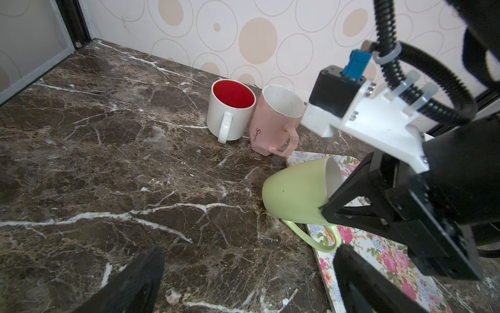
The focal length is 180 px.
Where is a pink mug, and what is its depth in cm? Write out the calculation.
Position in the image: (268, 141)
Edges: (253, 116), (298, 125)
Size in pixels = sqrt((298 - 253)**2 + (125 - 116)**2) = 46 px
True size ~ 7.6 cm
Distance from the camera = focal length * true size / size in pixels = 180 * 7.6 / 46 = 29.7 cm
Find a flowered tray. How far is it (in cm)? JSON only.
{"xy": [386, 253], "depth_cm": 31.0}
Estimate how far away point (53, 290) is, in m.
0.172
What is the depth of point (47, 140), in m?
0.252
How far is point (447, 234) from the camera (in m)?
0.099
